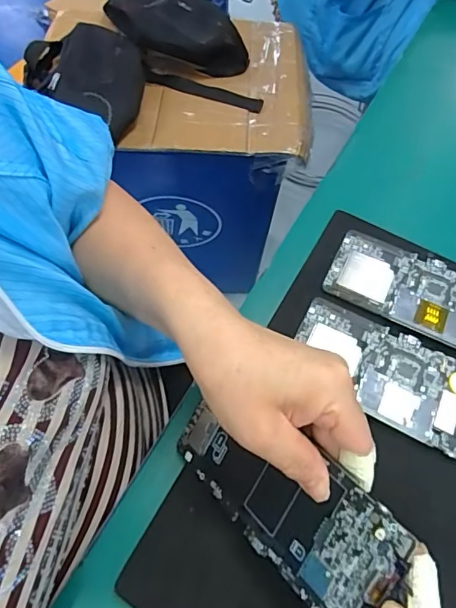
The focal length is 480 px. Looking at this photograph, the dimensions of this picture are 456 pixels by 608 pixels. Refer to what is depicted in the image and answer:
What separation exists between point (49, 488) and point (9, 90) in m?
0.229

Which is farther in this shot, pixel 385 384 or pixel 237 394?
pixel 385 384

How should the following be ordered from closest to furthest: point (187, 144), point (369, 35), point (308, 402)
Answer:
point (308, 402) < point (187, 144) < point (369, 35)

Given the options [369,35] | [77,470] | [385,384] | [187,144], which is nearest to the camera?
[77,470]

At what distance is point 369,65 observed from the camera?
0.884m

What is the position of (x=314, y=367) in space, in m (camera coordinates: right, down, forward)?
(0.049, 0.033, 0.272)

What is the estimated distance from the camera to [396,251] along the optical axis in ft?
1.415

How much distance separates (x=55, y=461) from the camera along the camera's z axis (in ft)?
0.975

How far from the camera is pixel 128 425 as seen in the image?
0.408m

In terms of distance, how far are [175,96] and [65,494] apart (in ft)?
2.046

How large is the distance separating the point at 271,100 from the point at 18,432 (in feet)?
2.106

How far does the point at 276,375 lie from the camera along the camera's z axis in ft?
0.887

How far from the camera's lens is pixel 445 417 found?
1.202 ft

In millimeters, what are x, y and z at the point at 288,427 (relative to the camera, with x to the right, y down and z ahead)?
(35, 65, 277)

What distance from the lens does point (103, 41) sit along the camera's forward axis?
0.743 metres

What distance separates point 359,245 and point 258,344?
0.669 ft

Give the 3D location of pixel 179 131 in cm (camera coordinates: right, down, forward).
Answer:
(-7.3, -26.5, 70.1)

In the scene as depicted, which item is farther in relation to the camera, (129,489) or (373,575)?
(129,489)

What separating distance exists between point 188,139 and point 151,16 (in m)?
0.260

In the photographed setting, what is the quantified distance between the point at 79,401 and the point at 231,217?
0.615m

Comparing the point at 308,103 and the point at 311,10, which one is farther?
the point at 311,10

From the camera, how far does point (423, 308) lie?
40.5 cm

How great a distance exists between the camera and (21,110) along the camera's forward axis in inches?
10.91
